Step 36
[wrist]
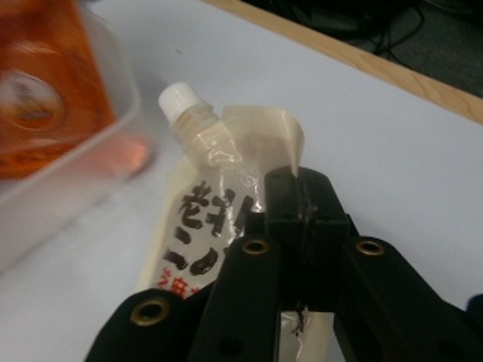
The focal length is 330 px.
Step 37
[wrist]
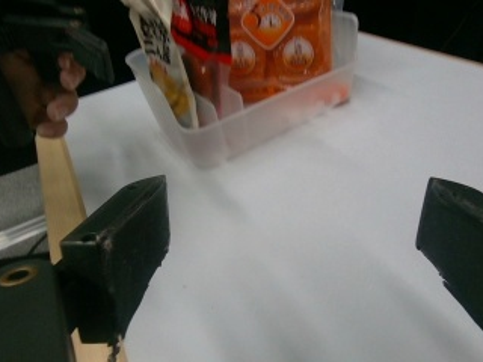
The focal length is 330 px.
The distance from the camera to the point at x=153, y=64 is 342 millimeters.
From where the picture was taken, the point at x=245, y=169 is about 328 millimeters away.
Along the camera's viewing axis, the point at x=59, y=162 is 423 millimeters out.
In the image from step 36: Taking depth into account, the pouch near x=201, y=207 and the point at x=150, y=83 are 214 millimeters apart.
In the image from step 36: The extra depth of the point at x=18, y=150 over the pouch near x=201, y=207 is 99 millimeters.
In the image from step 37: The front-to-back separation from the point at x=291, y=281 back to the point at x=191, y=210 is 70 millimeters.
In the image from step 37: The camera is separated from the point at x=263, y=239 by 258 millimeters.
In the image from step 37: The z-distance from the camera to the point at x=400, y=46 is 501 millimeters.
